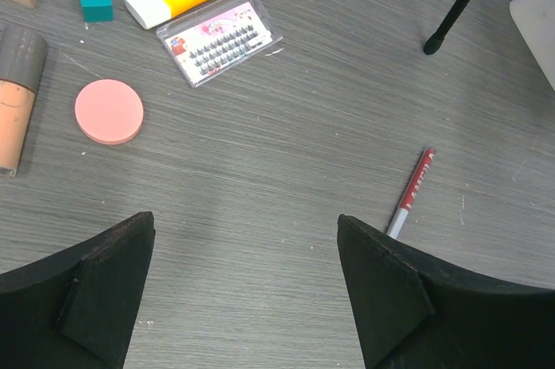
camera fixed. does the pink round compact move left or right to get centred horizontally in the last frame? Right.
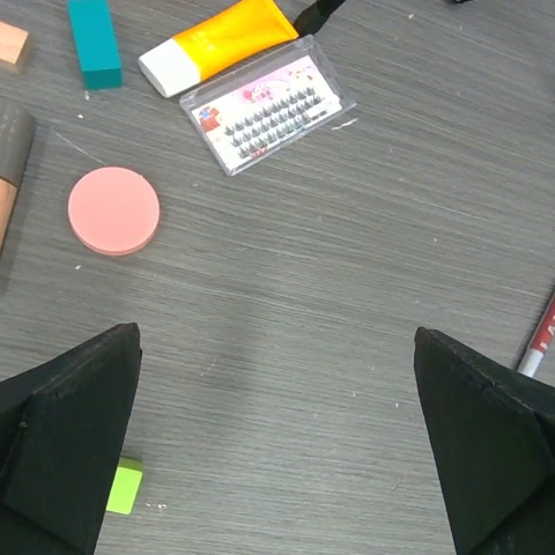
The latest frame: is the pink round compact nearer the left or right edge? Left.
